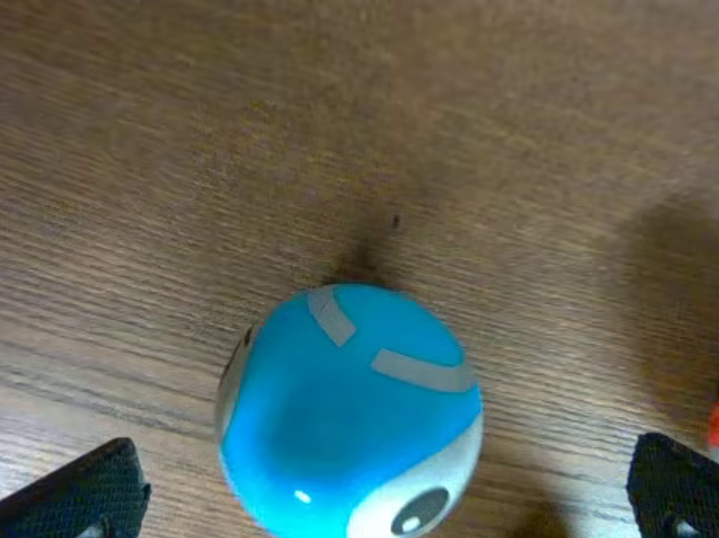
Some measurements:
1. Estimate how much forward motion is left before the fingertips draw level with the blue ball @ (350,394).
7 mm.
